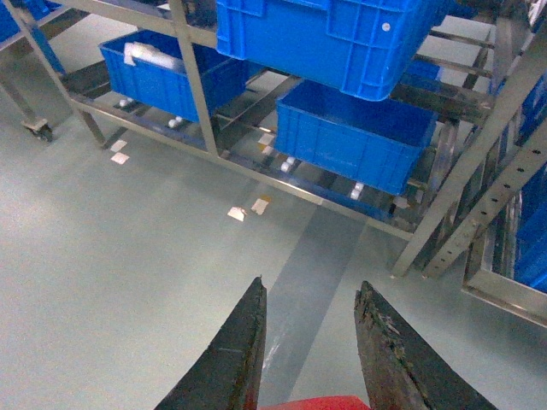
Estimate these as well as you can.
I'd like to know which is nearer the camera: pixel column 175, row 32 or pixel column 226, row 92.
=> pixel column 175, row 32
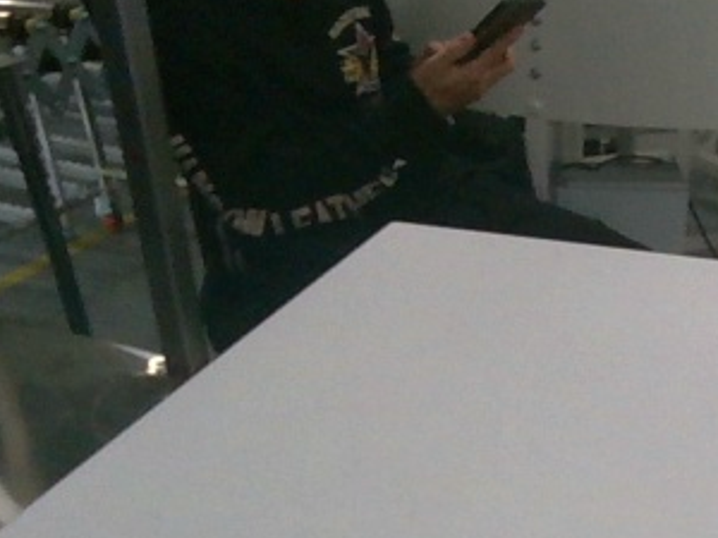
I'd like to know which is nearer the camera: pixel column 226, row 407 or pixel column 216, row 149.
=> pixel column 226, row 407
